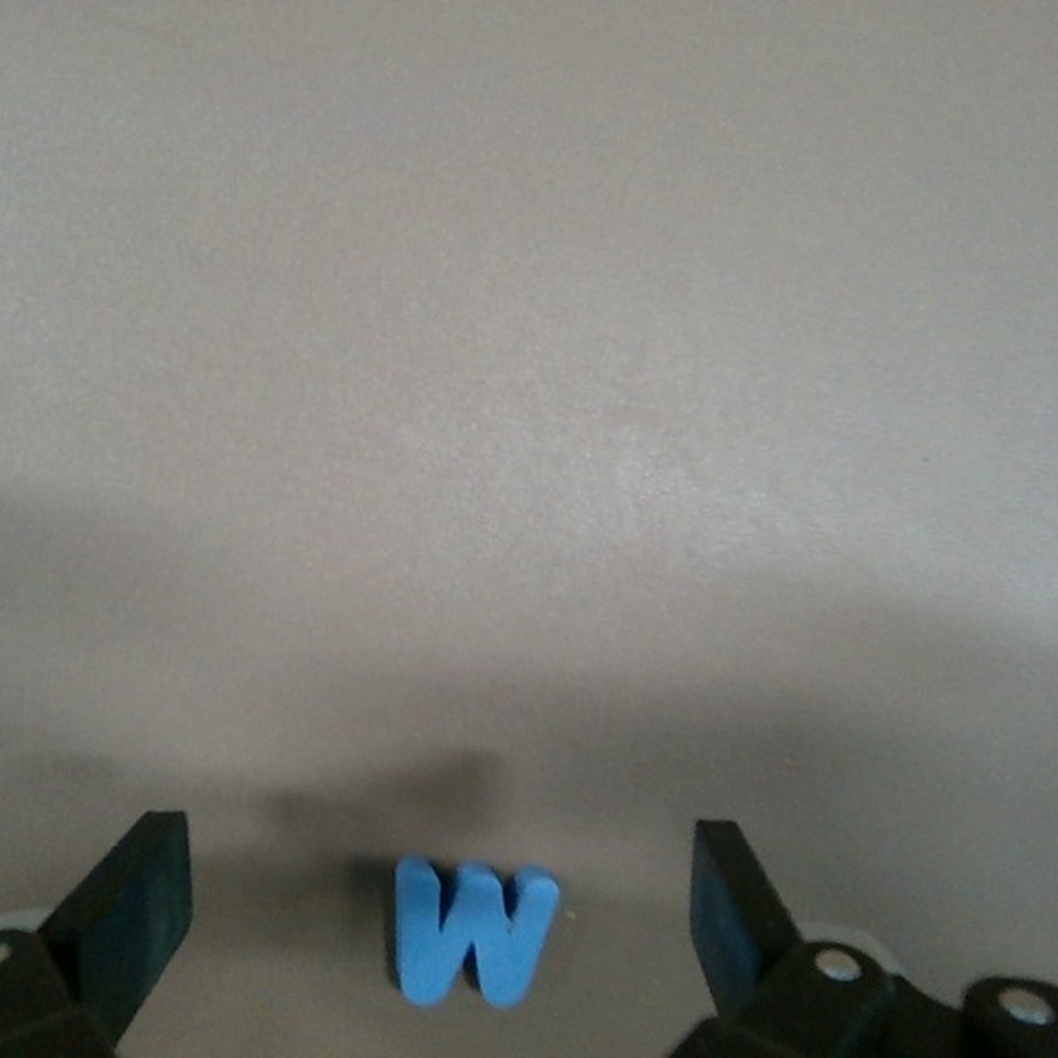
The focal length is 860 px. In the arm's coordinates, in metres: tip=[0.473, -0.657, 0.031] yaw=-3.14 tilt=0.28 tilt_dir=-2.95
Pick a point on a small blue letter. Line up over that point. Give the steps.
Small blue letter: at (433, 948)
Going straight down, the gripper lands at: (408, 796)
Error right in the image ~ 0.004 m
Error up in the image ~ -0.033 m
Image right, in the arm's axes = (cos(yaw), sin(yaw)) = (cos(-3.14), sin(-3.14)) = (-1.000, -0.002)
Image up, in the arm's axes = (-sin(yaw), cos(yaw)) = (0.002, -1.000)
Move = error right * image right + error up * image up = 0.004 * (-1.000, -0.002) + (-0.033) * (0.002, -1.000) = (-0.004, 0.033) m
Goal = tip + move = (0.473, -0.657) + (-0.004, 0.033) = (0.469, -0.624) m
Distance to move = sqrt((-0.004)**2 + 0.033**2) = 0.033 m
Lined up already (within 0.02 m)? 0.033 >= 0.02, so no
